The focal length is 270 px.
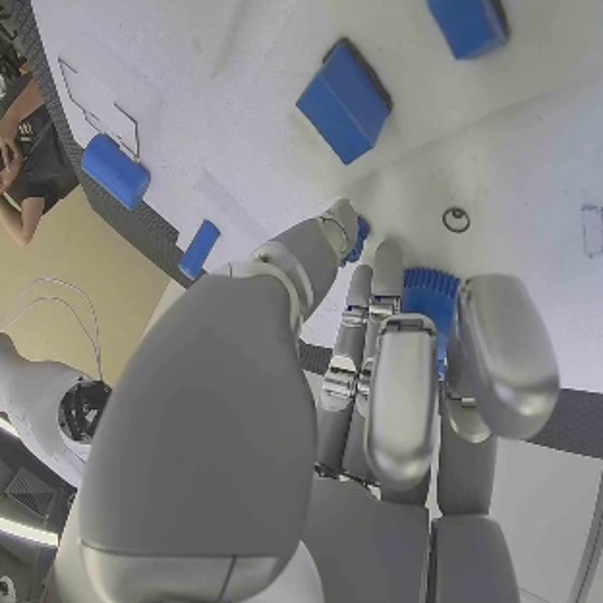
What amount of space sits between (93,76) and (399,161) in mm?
168

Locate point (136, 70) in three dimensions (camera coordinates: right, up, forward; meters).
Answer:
(-0.090, 0.105, 0.110)

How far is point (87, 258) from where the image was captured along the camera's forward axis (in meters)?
1.289

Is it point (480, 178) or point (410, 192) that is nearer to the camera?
point (480, 178)

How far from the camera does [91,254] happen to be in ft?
4.276

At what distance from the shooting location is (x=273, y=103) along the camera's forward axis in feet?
0.310

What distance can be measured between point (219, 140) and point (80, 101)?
10.9 centimetres

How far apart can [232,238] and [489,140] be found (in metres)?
0.169

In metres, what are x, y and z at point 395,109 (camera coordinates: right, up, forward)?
(0.029, 0.048, 0.072)

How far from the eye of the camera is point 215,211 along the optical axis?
6.92 inches

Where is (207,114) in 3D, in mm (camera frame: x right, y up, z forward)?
(-47, 78, 120)

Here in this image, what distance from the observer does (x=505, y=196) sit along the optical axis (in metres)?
0.075

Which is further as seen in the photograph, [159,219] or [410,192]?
[159,219]

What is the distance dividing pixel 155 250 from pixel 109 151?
0.340m

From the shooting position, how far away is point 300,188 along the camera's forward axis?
131mm

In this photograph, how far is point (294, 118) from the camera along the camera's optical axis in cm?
9.6

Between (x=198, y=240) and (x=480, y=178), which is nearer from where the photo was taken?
(x=480, y=178)

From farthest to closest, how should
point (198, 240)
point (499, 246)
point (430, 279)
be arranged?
point (198, 240), point (430, 279), point (499, 246)

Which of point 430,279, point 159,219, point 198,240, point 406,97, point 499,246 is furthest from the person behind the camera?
point 159,219

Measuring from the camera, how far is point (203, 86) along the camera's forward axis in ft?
0.342

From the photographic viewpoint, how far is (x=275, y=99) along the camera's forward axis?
0.092 m

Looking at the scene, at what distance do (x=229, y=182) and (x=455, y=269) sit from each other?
13.6 centimetres
